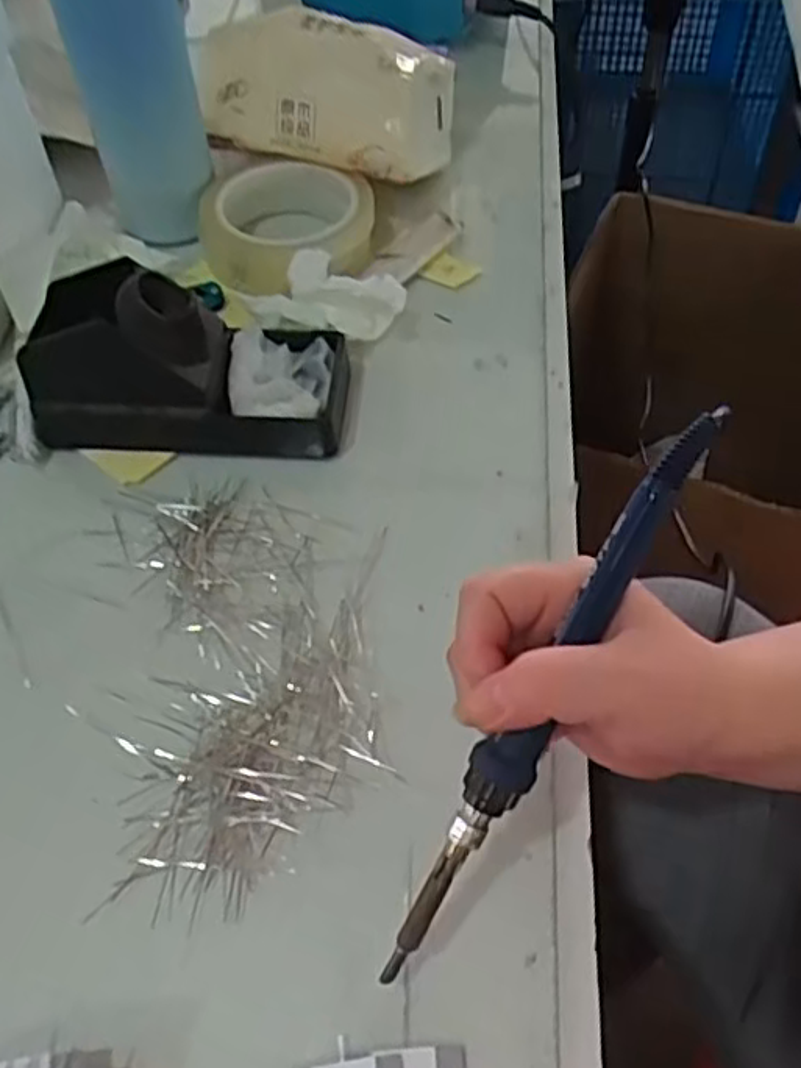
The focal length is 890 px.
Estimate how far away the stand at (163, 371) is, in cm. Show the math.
Edge pixels: (18, 352), (350, 364)
Physical span across the line of sight ≈ 16.6 cm
Span in pixels = √((350 − 18)² + (364 − 352)²) = 332 px
Depth = focal length × physical span ÷ span in pixels = 890 × 16.6 ÷ 332 = 44.5 cm
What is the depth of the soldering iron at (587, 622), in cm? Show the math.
Edge pixels: (681, 434), (385, 984)
Physical span across the line of sight ≈ 20.6 cm
Span in pixels = √((681 − 385)² + (984 − 434)²) = 625 px
Depth = focal length × physical span ÷ span in pixels = 890 × 20.6 ÷ 625 = 29.3 cm
